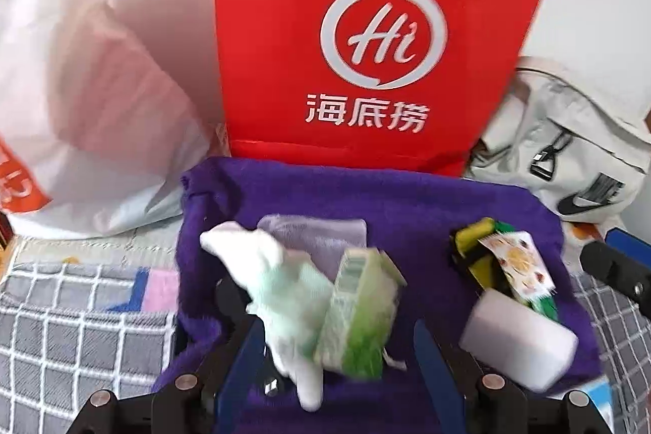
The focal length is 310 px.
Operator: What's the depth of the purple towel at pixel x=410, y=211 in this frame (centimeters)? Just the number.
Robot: 28.1
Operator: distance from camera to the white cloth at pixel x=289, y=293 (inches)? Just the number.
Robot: 7.4
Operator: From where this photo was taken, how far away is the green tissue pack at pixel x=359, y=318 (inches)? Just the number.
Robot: 6.6
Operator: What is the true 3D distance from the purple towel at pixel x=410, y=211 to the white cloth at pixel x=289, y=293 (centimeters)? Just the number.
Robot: 14.7
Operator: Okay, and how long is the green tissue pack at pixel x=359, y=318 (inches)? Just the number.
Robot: 3.0
